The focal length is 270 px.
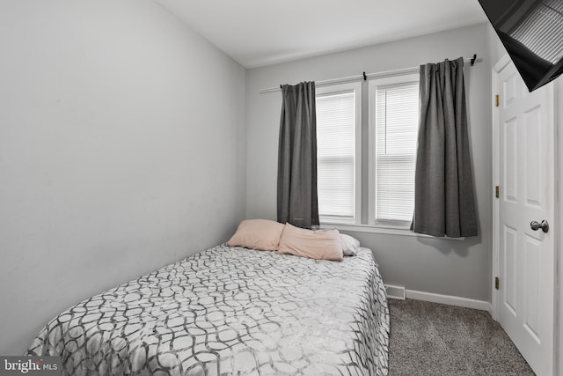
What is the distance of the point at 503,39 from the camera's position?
0.75 m

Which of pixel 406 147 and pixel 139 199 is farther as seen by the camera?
pixel 406 147

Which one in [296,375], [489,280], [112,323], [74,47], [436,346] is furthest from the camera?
[489,280]

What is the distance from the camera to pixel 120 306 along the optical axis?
1530 millimetres

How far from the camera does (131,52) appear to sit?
1973 millimetres

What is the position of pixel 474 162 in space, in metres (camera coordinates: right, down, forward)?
(1.79, -0.24, 2.51)

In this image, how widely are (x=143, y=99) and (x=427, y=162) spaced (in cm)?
255

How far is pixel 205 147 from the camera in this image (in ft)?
8.97

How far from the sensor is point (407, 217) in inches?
108

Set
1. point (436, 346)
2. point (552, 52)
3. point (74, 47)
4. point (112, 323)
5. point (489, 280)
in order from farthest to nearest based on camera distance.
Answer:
1. point (489, 280)
2. point (436, 346)
3. point (74, 47)
4. point (112, 323)
5. point (552, 52)

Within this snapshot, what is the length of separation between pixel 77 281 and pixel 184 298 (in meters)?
0.67

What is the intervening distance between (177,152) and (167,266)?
0.97m

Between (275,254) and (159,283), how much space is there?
1057mm

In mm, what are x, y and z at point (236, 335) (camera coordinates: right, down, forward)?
(-210, 680, 1253)

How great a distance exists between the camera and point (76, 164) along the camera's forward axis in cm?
163

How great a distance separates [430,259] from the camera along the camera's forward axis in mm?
2672

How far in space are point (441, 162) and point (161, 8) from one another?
277cm

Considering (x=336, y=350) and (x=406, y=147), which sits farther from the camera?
(x=406, y=147)

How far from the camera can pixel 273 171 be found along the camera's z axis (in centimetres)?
331

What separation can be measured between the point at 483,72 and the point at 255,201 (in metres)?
2.66

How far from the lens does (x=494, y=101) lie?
2.31 meters

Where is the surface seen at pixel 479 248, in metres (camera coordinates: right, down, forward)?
(1.84, 0.56, 2.51)

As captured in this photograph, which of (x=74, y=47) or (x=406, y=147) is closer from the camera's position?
(x=74, y=47)
